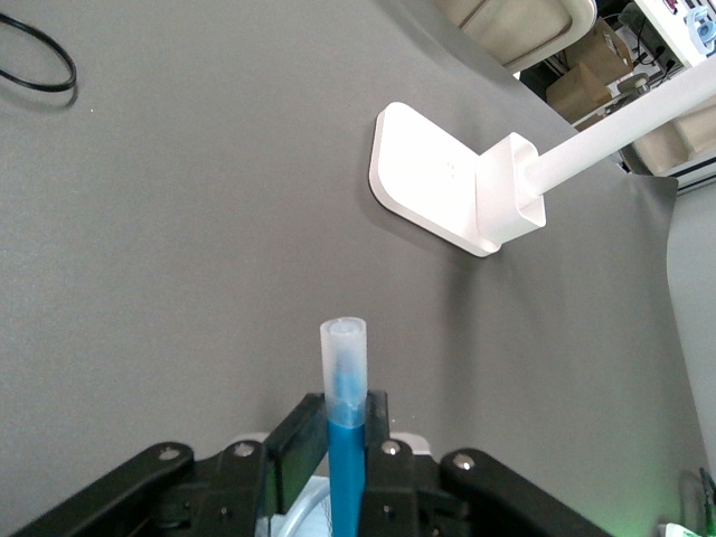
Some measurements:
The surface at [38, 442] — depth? 7.9 inches
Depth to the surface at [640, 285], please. 27.3 inches
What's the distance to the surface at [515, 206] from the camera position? 15.8 inches
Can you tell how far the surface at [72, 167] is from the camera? 9.7 inches
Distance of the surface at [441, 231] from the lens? 16.3 inches
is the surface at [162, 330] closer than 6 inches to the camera No
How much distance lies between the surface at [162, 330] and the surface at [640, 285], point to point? 28.4 inches
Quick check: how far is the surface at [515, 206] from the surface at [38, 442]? 15.1 inches
